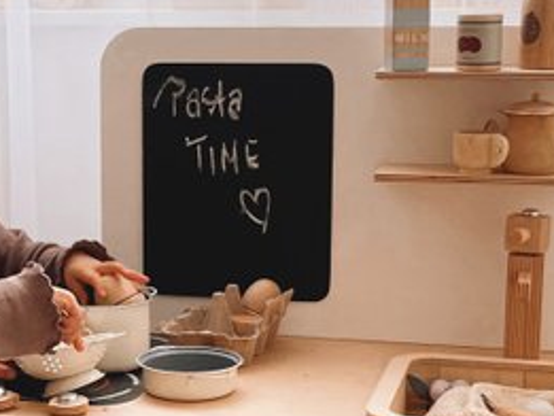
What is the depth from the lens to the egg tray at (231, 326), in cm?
171.6
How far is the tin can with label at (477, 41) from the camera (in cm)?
161.0
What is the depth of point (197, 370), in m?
1.530
